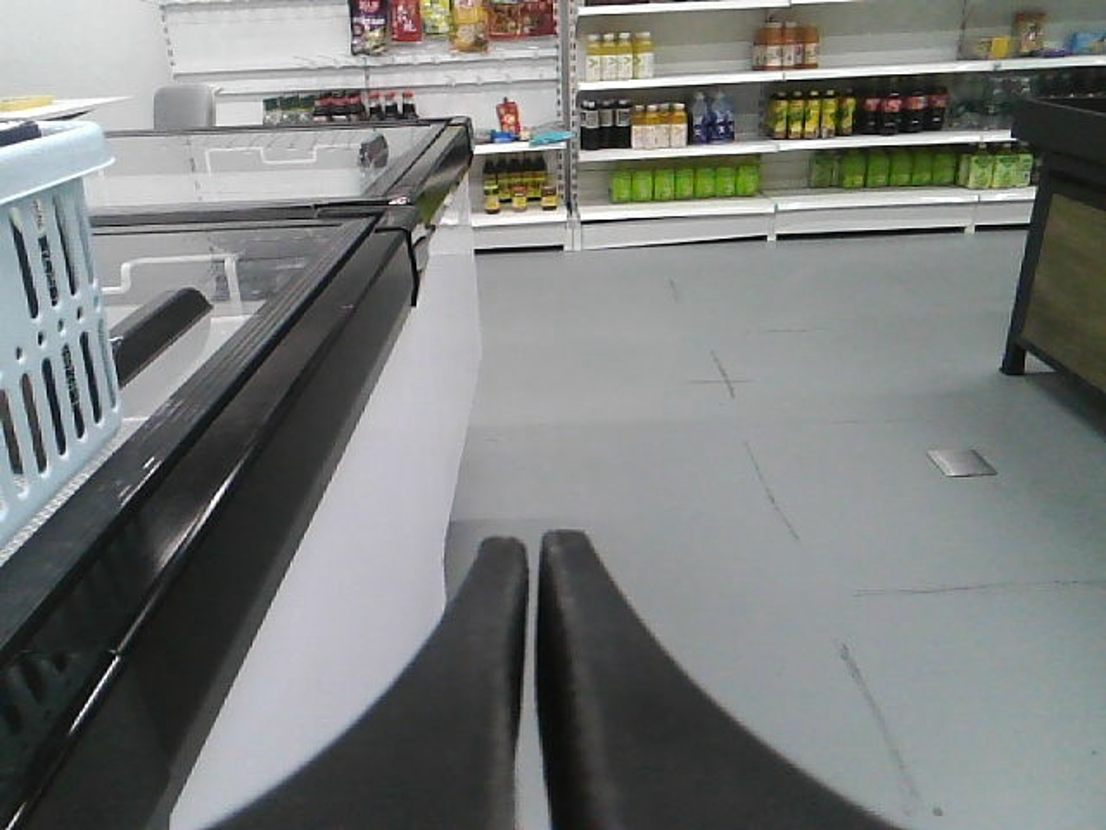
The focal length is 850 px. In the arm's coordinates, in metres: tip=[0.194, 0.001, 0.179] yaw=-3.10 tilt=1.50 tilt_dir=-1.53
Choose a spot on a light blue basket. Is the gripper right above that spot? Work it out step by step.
Light blue basket: at (47, 329)
Spot straight below the gripper: (534, 589)
Offset right in the picture ≈ -0.201 m
Offset up in the picture ≈ 0.245 m
Picture right, in the arm's axes = (cos(yaw), sin(yaw)) = (cos(-3.10), sin(-3.10)) = (-0.999, -0.042)
Picture up, in the arm's axes = (-sin(yaw), cos(yaw)) = (0.042, -0.999)
Move = offset right · picture right + offset up · picture up = -0.201 · (-0.999, -0.042) + 0.245 · (0.042, -0.999) = (0.211, -0.236) m
Target = tip + move = (0.194, 0.001) + (0.211, -0.236) = (0.405, -0.235) m
Distance to move = √(0.211² + (-0.236)²) = 0.317 m
Lined up (within 0.02 m)? 0.317 ≥ 0.02, so no
